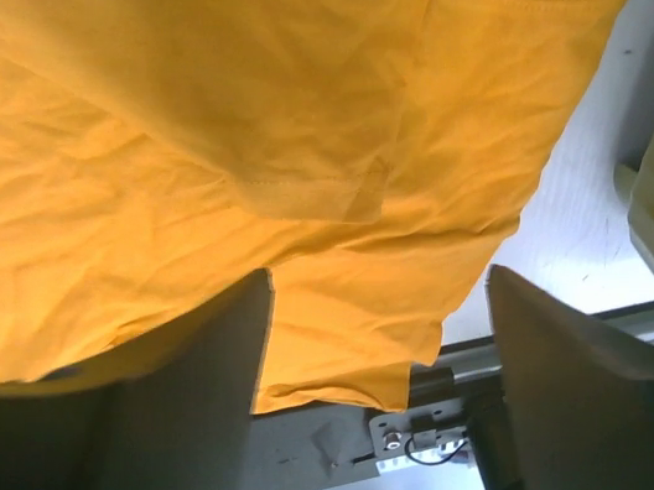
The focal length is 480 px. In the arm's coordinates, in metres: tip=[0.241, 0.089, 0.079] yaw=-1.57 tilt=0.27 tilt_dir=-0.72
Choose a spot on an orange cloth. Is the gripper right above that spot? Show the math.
Orange cloth: pixel (233, 104)
Going straight down, the gripper lands at: (351, 166)
Gap right in the image ≈ -0.041 m
Gap up in the image ≈ 0.032 m
Image right, in the arm's axes = (cos(yaw), sin(yaw)) = (cos(-1.57), sin(-1.57)) = (0.001, -1.000)
Image up, in the arm's axes = (-sin(yaw), cos(yaw)) = (1.000, 0.001)
Move = gap right × image right + gap up × image up = -0.041 × (0.001, -1.000) + 0.032 × (1.000, 0.001) = (0.032, 0.041) m
Target = tip + move = (0.241, 0.089) + (0.032, 0.041) = (0.273, 0.130) m
Distance to move = √(0.032² + 0.041²) = 0.052 m
Lined up (within 0.02 m)? 0.052 ≥ 0.02, so no
